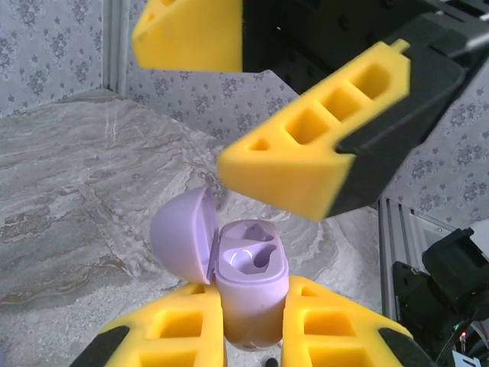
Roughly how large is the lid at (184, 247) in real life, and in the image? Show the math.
Real size ≈ 2.2 cm
Edge pixels: (184, 193), (184, 279)
Size in pixels = 279 - 193 = 86 px
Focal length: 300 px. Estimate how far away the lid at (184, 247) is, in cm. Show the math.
Depth = focal length * real size / size in pixels = 300 * 2.2 / 86 = 7.7 cm
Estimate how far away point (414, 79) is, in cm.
7.6
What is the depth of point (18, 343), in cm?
27.5
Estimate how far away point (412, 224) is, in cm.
62.6
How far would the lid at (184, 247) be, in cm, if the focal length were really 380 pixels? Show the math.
Depth = focal length * real size / size in pixels = 380 * 2.2 / 86 = 9.7 cm
